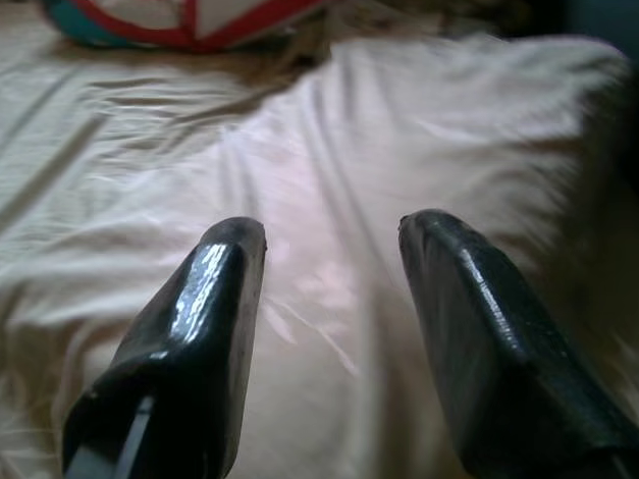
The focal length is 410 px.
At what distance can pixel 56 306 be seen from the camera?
0.839 ft

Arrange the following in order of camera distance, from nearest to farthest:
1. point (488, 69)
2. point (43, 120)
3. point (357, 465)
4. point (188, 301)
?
point (188, 301)
point (357, 465)
point (488, 69)
point (43, 120)

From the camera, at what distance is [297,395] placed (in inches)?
6.89

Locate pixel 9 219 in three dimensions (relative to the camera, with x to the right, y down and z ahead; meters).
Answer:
(-0.370, -0.024, 0.482)

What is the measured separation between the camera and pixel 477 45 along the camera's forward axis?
1.409 feet

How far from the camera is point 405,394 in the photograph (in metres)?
0.172

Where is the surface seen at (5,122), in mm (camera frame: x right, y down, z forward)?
(-523, -194, 670)

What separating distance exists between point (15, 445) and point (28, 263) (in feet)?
0.390

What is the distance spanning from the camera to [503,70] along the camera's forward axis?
372mm

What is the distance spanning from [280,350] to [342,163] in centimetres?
16.4

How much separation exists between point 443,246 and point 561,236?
228 millimetres

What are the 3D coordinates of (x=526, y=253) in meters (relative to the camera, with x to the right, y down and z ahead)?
(0.121, 0.008, 0.236)

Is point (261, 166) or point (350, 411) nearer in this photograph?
point (350, 411)

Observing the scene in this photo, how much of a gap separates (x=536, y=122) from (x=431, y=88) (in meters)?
0.113

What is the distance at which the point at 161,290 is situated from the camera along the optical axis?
0.226 ft

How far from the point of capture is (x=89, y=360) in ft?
0.742

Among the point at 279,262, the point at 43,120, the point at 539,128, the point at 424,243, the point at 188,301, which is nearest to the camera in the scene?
the point at 188,301

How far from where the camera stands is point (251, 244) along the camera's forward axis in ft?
0.282

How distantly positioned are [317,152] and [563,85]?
8.48 inches

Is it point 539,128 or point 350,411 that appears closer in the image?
point 350,411

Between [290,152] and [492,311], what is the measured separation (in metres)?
0.294

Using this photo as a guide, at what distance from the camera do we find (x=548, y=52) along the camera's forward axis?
0.380 metres

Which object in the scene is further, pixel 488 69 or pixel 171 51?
pixel 171 51
